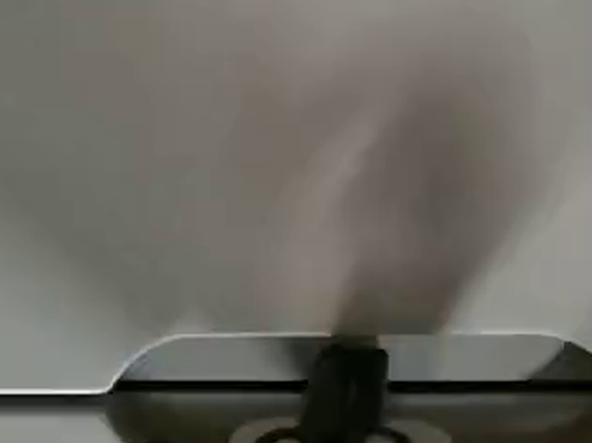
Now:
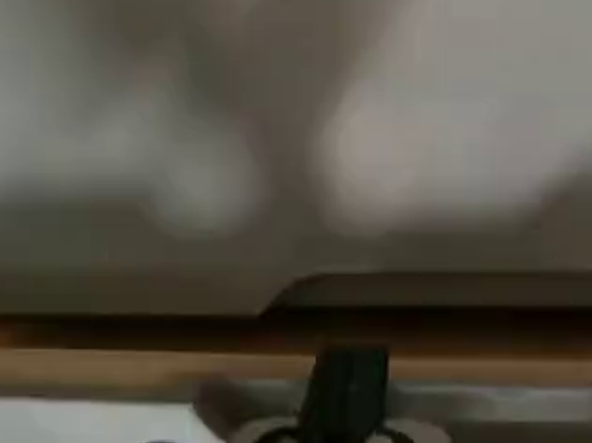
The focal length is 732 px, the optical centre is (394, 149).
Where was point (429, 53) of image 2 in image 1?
[318, 67]
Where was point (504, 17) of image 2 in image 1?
[407, 25]
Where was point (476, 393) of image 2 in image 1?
out of view
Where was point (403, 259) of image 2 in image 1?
[283, 322]
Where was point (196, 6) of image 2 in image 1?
[45, 12]
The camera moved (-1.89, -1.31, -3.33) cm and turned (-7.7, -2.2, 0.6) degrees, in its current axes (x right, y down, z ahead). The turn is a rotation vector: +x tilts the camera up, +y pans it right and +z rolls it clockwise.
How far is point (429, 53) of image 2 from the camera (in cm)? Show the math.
Same point in image 1: (318, 67)
Lens distortion: small
Corrected for the turn = (318, 67) rotated by (7.7, 2.2, -0.6) degrees = (343, -34)
Shift in y = -34 - 53 = -87 px
Pixels from centre = -34 - 149 = -183 px
Depth = (focal length * move down - pixels from centre * move ahead) / shift = (732 * (-1.31) - (-183) * (-3.33)) / (-87) = (-958.92 - 609.39) / (-87) = -1568.31 / (-87) = 18.0 cm
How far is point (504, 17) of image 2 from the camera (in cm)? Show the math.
Same point in image 1: (407, 25)
Lens distortion: small
Corrected for the turn = (407, 25) rotated by (7.7, 2.2, -0.6) degrees = (434, -80)
Shift in y = -80 - 17 = -97 px
Pixels from centre = -80 - 149 = -229 px
Depth = (focal length * move down - pixels from centre * move ahead) / shift = (732 * (-1.31) - (-229) * (-3.33)) / (-97) = (-958.92 - 762.57) / (-97) = -1721.49 / (-97) = 17.7 cm
